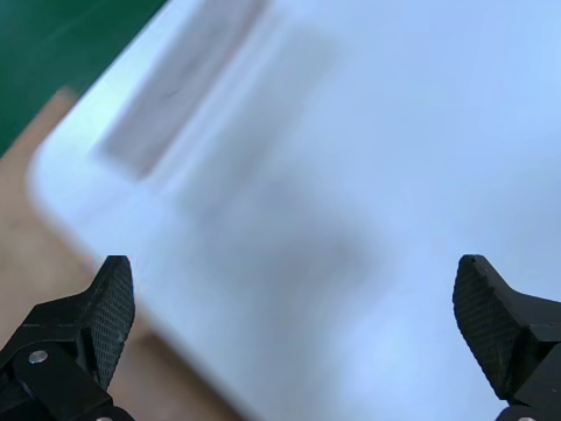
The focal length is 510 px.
What's the depth of the blurred card at pixel x=184, y=72 in this frame, in centimeters? Format: JSON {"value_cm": 35.9}
Say how far the spot at pixel x=99, y=110 is from the blurred card at pixel x=184, y=72. Answer in centimeters. Format: JSON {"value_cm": 7.9}
How far back from the lens is the spot at pixel x=386, y=268, in centimeters? Format: JSON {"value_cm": 38.2}
Please report the distance between the lens and the spot at pixel x=352, y=364. Answer in centimeters. Format: JSON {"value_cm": 37.1}
Estimate the distance from the camera to the white desk at pixel x=481, y=132. Answer in centimeters. Format: JSON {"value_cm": 40.0}
